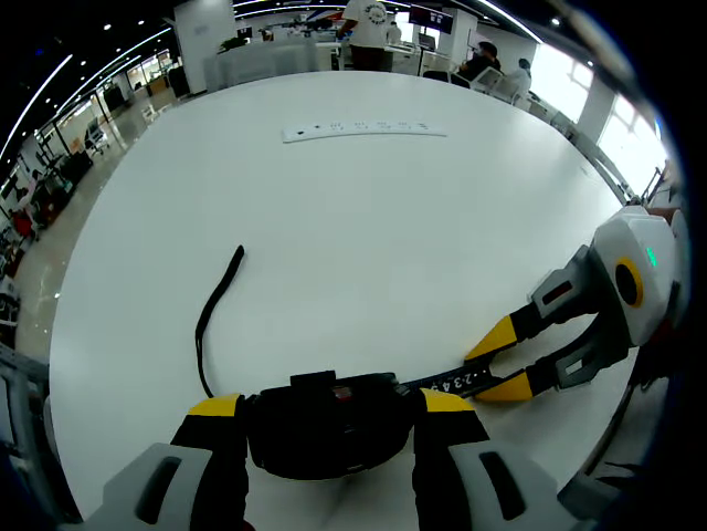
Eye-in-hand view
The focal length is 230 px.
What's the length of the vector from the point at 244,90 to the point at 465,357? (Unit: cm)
80.4
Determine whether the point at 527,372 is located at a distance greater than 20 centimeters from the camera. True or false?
False
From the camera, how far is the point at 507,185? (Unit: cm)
28.4
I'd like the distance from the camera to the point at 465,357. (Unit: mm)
158
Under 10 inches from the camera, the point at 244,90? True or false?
False
